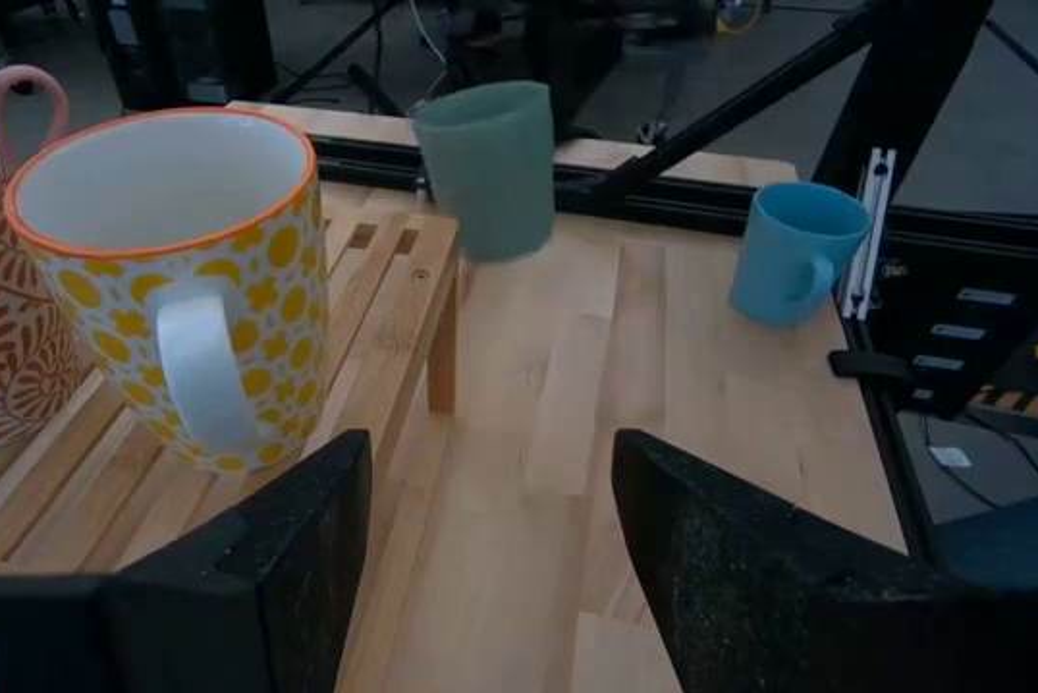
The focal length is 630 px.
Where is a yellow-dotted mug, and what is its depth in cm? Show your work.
Position in the image: (163, 209)
Edge pixels: (155, 113), (182, 451)
Size in pixels = sqrt((182 - 155)**2 + (451 - 113)**2) = 339 px
Actual size ~ 11.4 cm
Depth = focal length * actual size / size in pixels = 630 * 11.4 / 339 = 21.2 cm
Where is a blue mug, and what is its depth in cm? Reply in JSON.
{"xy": [797, 238], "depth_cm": 47.8}
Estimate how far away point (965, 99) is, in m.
2.846
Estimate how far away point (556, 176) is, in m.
0.692
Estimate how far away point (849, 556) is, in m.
0.062
